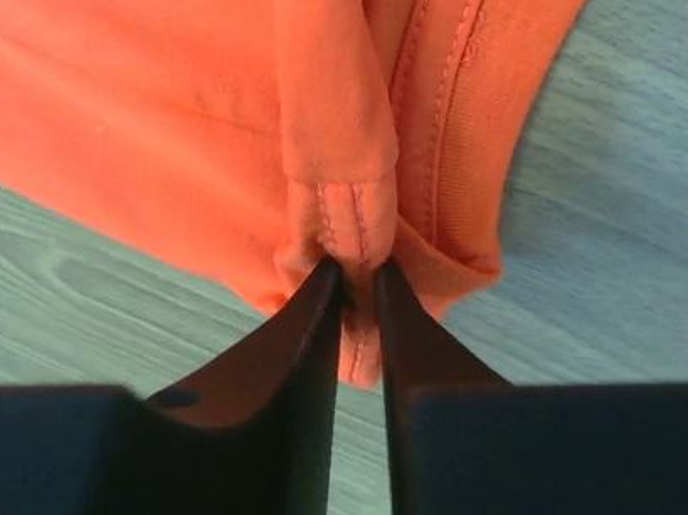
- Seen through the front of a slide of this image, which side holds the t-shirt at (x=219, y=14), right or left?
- Left
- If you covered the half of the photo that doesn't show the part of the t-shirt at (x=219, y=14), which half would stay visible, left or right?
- Left
